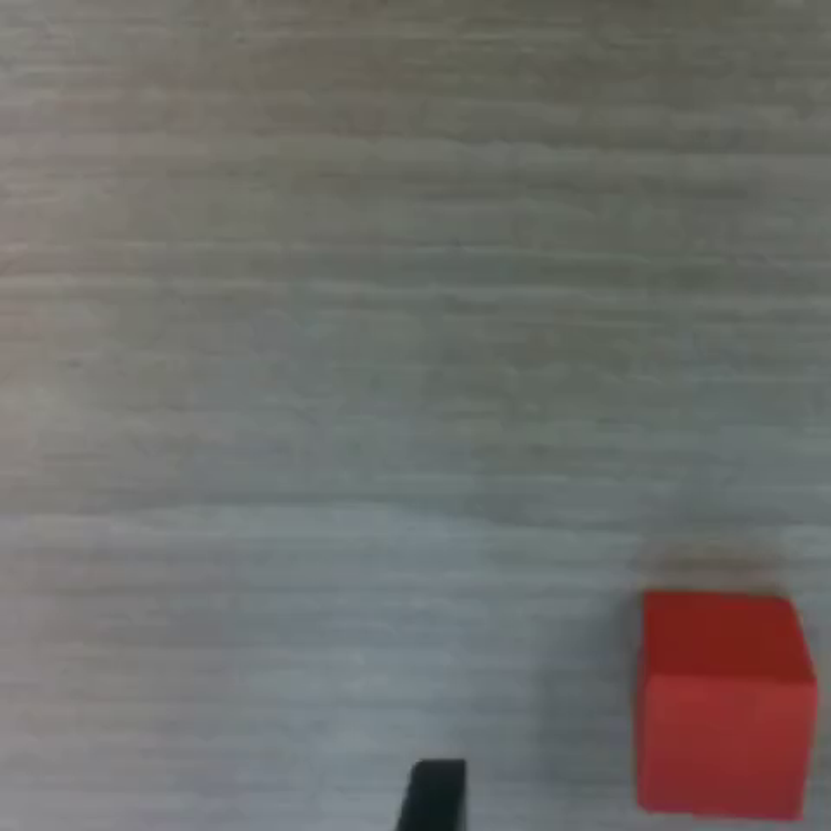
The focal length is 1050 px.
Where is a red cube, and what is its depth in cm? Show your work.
Location: (724, 727)
Opposite edges: (639, 699), (814, 711)
Size in pixels = √((814 − 639)² + (711 − 699)²) = 175 px
True size ≈ 2.6 cm
Distance = focal length × true size / size in pixels = 1050 × 2.6 / 175 = 15.6 cm
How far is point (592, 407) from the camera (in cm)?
16.9
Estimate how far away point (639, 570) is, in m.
0.180
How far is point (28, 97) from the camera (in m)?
0.155
